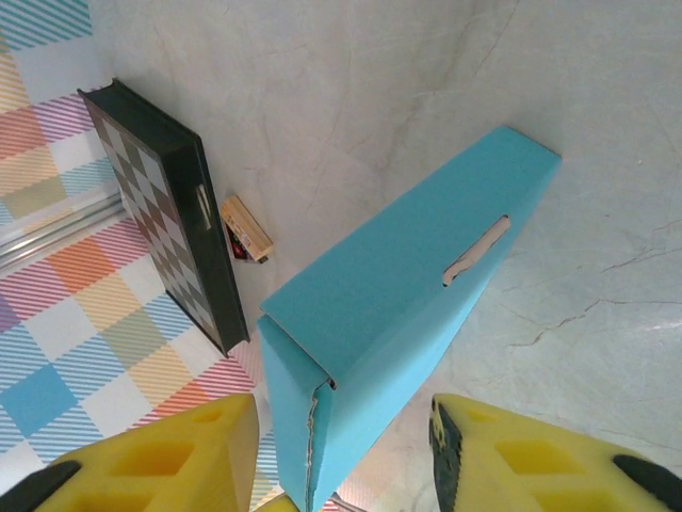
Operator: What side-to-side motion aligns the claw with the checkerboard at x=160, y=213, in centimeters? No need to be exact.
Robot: From here, 20 centimeters to the left.
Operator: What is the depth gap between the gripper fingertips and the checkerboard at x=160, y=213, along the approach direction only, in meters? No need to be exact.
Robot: The checkerboard at x=160, y=213 is 0.38 meters ahead.
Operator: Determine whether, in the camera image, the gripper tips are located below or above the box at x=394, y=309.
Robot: In the camera image, the gripper tips are below the box at x=394, y=309.
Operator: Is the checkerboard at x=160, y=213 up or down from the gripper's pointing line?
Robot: Shift down.
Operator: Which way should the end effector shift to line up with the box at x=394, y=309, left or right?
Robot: The box at x=394, y=309? right.
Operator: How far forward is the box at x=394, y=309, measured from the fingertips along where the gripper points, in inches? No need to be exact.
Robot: 1 inch in the pointing direction.
